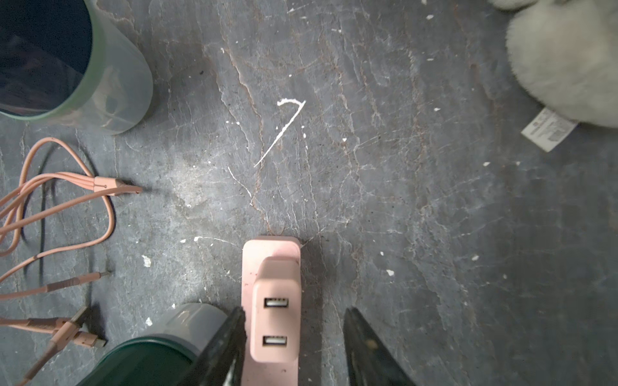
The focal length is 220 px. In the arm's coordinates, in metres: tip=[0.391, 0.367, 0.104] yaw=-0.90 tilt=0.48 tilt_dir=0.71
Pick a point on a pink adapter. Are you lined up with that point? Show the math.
Pink adapter: at (271, 253)
Where the gripper would land: (301, 258)
Error right in the image ≈ -0.021 m
Error up in the image ≈ 0.012 m
Image right, in the arm's axes = (cos(yaw), sin(yaw)) = (cos(-0.90), sin(-0.90)) = (0.622, -0.783)
Image up, in the arm's axes = (-sin(yaw), cos(yaw)) = (0.783, 0.622)
Move = error right × image right + error up × image up = -0.021 × (0.622, -0.783) + 0.012 × (0.783, 0.622) = (-0.004, 0.024) m
Target = tip + move = (0.391, 0.367) + (-0.004, 0.024) = (0.387, 0.391) m
Distance to move = √((-0.004)² + 0.024²) = 0.024 m
Lined up (within 0.02 m)? 0.024 ≥ 0.02, so no
